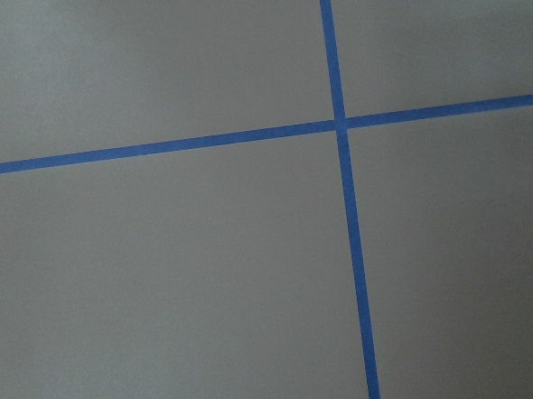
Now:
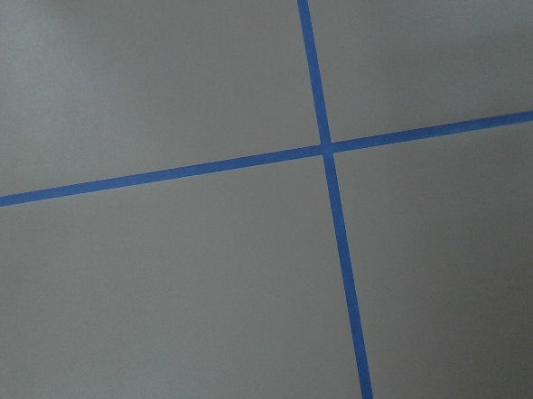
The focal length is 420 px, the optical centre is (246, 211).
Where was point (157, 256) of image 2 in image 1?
[163, 229]
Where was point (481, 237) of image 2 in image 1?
[493, 220]
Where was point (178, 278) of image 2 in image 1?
[183, 252]
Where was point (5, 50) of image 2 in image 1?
[8, 9]
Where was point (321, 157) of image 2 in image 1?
[334, 133]
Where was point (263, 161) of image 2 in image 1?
[274, 134]
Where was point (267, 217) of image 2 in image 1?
[277, 192]
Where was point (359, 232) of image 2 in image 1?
[369, 210]
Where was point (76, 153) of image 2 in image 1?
[80, 120]
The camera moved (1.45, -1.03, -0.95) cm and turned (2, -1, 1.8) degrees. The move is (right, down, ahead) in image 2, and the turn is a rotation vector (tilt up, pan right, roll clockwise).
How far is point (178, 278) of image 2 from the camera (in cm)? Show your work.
Same point in image 1: (183, 252)
Lens distortion: small
Without the rotation = (183, 252) rotated by (-2, 1, -1.8) degrees = (192, 269)
Parallax in x = 192 - 178 = 14 px
Pixels from centre = 192 - 246 = -54 px
Depth = (focal length * move right - pixels from centre * move ahead) / parallax = (420 * 1.45 - (-54) * (-0.95)) / 14 = (609 - 51.3) / 14 = 557.7 / 14 = 39.8 cm
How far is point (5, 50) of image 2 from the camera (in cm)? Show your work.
Same point in image 1: (8, 9)
Lens distortion: small
Without the rotation = (8, 9) rotated by (-2, 1, -1.8) degrees = (15, 36)
Parallax in y = 36 - 50 = -14 px
Pixels from centre = 36 - 211 = -175 px
Depth = (focal length * move down - pixels from centre * move ahead) / parallax = (420 * (-1.03) - (-175) * (-0.95)) / (-14) = (-432.6 - 166.25) / (-14) = -598.85 / (-14) = 42.8 cm
